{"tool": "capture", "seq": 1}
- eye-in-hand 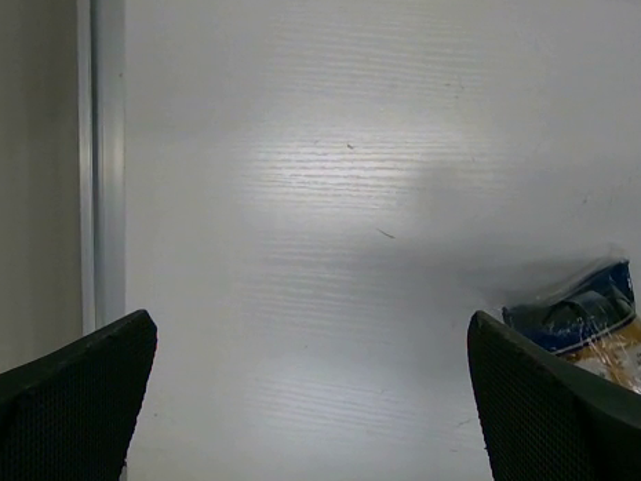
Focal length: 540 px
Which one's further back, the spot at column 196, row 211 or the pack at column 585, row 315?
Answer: The spot at column 196, row 211
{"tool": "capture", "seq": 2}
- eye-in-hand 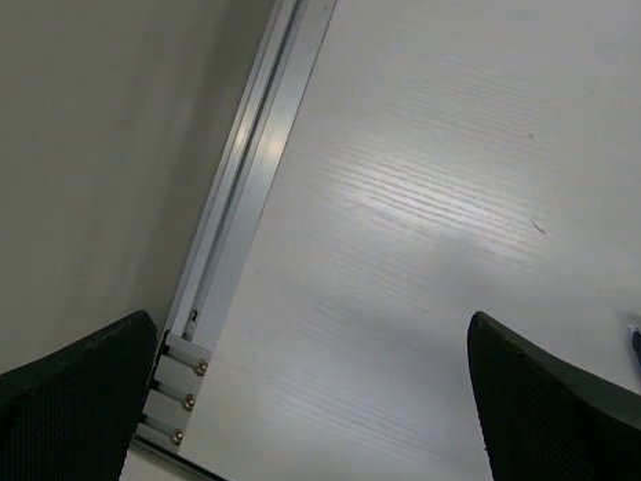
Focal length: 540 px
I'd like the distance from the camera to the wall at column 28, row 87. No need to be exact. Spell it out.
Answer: Forty-four centimetres
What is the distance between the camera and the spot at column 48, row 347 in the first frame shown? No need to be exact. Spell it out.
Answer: Forty centimetres
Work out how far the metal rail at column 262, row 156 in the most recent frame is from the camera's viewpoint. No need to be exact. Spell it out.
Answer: Thirty-nine centimetres
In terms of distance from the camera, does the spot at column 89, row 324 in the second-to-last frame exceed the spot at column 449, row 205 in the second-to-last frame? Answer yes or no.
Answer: Yes
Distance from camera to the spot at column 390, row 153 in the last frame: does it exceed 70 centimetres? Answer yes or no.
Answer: No
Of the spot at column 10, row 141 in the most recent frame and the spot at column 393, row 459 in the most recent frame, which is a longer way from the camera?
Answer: The spot at column 10, row 141 in the most recent frame
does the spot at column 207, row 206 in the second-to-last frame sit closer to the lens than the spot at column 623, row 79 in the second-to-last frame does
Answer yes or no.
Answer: No
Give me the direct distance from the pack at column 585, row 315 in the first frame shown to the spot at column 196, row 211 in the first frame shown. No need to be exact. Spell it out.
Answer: Twenty-four centimetres
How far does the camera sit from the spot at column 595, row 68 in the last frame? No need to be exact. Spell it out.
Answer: Thirty-three centimetres
